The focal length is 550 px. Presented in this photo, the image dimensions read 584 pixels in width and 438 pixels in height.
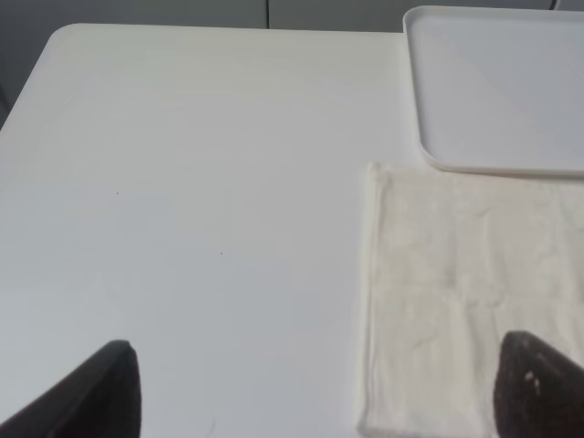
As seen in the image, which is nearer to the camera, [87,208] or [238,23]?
[87,208]

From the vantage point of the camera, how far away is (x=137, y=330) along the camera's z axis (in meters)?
0.398

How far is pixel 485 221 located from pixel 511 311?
87mm

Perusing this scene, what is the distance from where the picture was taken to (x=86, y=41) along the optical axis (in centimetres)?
63.0

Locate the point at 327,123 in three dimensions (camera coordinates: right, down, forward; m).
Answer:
(0.035, -0.092, 0.549)

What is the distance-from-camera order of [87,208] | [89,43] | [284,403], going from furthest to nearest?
1. [89,43]
2. [87,208]
3. [284,403]

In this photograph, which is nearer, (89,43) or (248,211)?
(248,211)

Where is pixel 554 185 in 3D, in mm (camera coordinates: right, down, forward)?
(233, -28, 495)

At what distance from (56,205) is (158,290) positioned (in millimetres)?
129

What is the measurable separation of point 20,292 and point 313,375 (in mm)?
226

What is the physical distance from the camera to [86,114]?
0.550 metres

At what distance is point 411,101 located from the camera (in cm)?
56.5

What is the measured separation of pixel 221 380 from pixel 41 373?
12.1 cm

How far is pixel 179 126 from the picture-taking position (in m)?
0.542

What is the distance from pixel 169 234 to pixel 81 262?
0.229ft

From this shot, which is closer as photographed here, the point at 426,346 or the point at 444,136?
the point at 426,346

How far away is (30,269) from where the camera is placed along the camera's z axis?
0.431 m

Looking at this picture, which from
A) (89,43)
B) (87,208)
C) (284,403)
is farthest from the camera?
(89,43)

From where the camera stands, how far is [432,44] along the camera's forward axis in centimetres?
63.6

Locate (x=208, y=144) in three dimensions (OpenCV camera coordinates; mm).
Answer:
(-78, -68, 525)

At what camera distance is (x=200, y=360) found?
384 millimetres

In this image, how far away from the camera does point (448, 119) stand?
553 millimetres

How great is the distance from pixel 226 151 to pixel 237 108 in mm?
63
